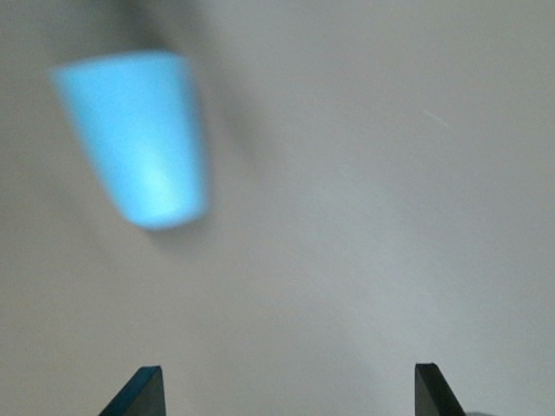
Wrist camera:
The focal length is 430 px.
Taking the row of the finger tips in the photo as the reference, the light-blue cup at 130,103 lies above it.
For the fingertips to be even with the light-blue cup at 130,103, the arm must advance 10.3cm.
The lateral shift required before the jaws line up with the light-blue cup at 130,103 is 9.9cm to the left.
